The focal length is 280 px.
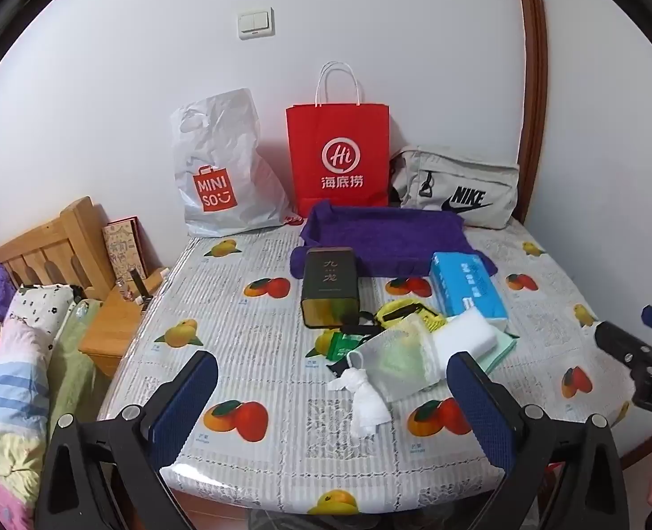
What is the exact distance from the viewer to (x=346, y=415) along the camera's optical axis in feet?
0.927

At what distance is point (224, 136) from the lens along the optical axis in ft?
1.539

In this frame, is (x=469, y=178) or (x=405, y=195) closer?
(x=469, y=178)

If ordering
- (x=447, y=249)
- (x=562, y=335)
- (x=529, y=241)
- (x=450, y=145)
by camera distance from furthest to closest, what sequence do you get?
(x=450, y=145) → (x=529, y=241) → (x=447, y=249) → (x=562, y=335)

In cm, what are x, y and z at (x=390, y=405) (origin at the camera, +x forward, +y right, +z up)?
(28.9, 7.6, -16.7)

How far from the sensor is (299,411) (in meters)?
0.290

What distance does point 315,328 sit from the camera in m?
0.397

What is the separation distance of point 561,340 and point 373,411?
35.3 centimetres

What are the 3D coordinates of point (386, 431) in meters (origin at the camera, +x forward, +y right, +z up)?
(0.263, 0.068, -0.188)

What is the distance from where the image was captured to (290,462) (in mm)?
237

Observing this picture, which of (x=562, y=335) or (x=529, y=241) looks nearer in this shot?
(x=562, y=335)

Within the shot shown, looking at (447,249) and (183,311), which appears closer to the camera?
(183,311)

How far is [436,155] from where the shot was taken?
0.577 meters

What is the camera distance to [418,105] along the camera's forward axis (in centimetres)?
61.9

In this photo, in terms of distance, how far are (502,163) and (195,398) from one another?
771mm

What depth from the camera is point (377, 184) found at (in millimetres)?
629

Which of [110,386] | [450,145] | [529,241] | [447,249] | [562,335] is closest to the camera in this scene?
[110,386]

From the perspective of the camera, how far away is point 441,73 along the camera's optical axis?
561 mm

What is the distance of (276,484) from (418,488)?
0.150 metres

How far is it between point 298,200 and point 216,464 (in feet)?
1.884

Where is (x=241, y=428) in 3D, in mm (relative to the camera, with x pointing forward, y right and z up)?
(271, -101, -191)

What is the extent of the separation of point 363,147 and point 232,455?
0.612 meters

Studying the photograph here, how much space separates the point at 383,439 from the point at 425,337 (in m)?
0.127
